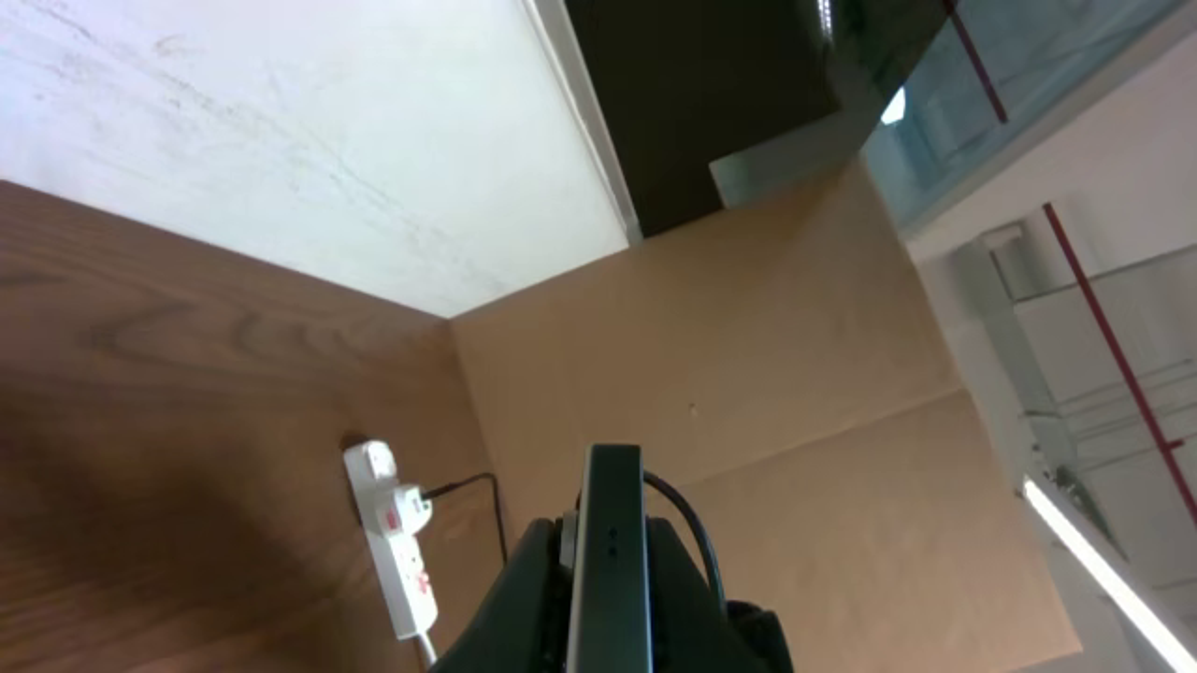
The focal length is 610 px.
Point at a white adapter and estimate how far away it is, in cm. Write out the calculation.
Pixel: (393, 507)
Endpoints: (375, 441), (429, 625)
Size in pixels = √((429 - 375)² + (625 - 441)²) = 192 px
Real size ≈ 20.6 cm
Distance from the camera = focal length · real size / size in pixels = 610 · 20.6 / 192 = 65.4 cm
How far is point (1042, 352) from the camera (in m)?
2.734
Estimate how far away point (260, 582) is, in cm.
47.7
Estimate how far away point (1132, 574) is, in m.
2.341
